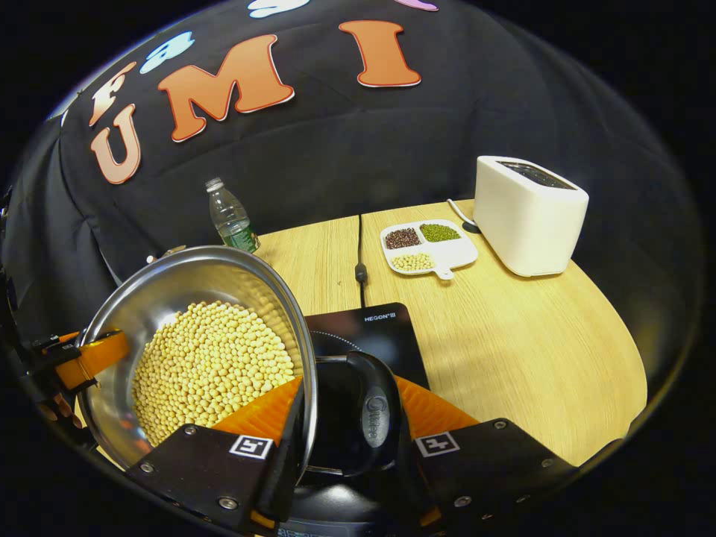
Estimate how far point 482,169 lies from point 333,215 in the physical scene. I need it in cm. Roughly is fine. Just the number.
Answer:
43
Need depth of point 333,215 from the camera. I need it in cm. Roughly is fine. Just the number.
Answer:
66
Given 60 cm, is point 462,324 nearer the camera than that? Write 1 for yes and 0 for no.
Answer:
1
